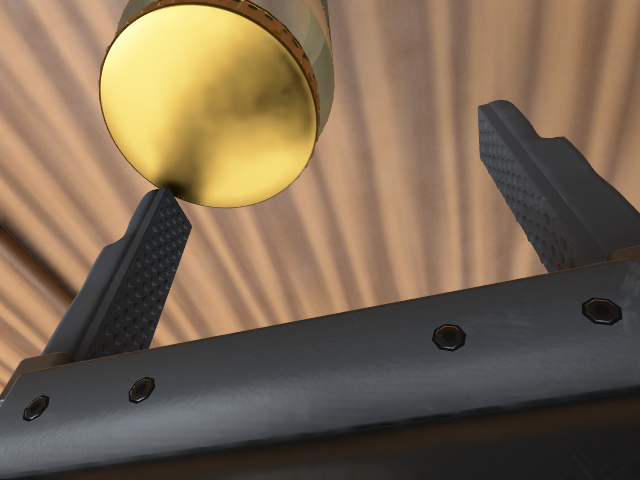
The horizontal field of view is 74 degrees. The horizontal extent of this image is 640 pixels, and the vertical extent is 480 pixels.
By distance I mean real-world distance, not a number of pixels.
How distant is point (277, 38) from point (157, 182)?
70 mm

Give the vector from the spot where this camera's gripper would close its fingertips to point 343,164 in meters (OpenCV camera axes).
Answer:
(0.018, -0.033, 0.173)

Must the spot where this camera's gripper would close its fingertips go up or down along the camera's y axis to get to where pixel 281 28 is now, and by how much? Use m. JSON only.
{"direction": "up", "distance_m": 0.042}

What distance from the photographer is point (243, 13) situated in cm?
12.3

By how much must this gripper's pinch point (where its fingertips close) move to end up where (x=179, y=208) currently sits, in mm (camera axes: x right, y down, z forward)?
(-53, 13, 8)

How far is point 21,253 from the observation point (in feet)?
1.210

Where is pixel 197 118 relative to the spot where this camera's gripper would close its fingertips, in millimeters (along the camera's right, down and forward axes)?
(-41, -16, -10)

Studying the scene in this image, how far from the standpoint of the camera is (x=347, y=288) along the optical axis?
415mm

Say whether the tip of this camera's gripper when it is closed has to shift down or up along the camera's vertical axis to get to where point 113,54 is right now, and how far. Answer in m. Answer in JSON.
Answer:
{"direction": "up", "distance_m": 0.032}

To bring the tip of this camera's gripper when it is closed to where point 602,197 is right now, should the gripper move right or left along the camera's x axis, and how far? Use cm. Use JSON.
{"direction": "right", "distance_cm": 6.1}

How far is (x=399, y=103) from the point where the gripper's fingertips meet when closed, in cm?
16.7

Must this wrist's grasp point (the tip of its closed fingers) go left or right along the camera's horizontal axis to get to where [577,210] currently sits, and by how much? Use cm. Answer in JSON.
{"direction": "right", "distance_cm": 5.5}

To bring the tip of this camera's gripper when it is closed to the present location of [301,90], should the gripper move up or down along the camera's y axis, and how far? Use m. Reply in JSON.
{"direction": "up", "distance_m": 0.024}

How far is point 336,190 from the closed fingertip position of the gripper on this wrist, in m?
0.189

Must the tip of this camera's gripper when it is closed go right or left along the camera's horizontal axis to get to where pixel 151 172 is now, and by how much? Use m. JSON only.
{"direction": "left", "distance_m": 0.062}

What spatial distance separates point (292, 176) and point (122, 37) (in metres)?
0.068

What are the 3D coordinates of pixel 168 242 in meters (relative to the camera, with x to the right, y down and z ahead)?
(-0.052, 0.001, 0.146)

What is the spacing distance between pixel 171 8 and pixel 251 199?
6.8 cm

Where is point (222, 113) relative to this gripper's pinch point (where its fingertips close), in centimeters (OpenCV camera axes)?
(-3.3, -1.8, -1.1)

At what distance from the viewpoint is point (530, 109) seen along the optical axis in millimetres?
298
